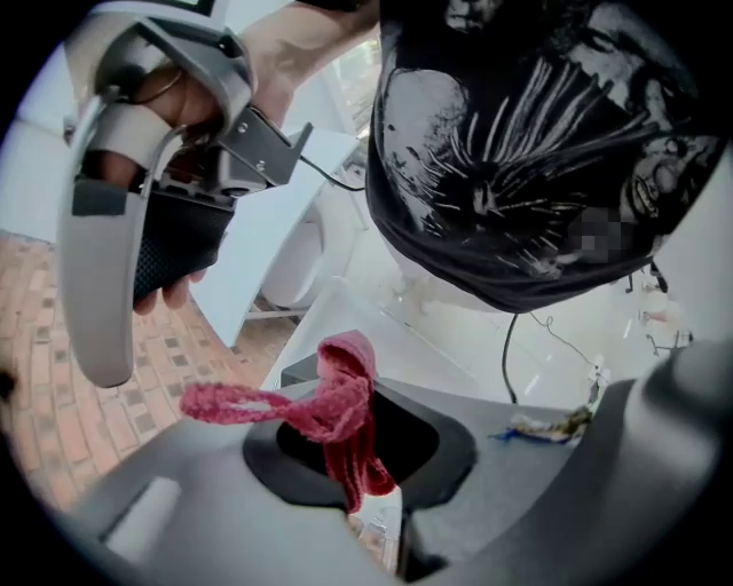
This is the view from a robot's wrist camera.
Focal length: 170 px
Compute the norm of the vector from the point at x=284, y=362 to the point at x=211, y=275. (in centimetres)
44.0 centimetres
What depth does the camera see the point at x=284, y=362 at? (in centimetres)
37.0 centimetres
Is it more than 30 centimetres from the camera to the point at x=244, y=309? Reply YES or NO.
YES
Does the point at x=211, y=275 lie farther from the camera than the point at x=343, y=244? Reply YES or NO.
NO
In this image, which is closer: the point at x=212, y=231 or the point at x=297, y=275?
The point at x=212, y=231
Work out how far the point at x=239, y=185 is from the point at x=297, y=275. (in centimetres)
73.8 centimetres
So how far away from us is the point at x=239, y=185 in this picture? (in centimetres)
7.1 centimetres
If I drew a straight line from the point at x=244, y=309 to the point at x=343, y=244, how long would it be? (in centimetres)
58.6 centimetres
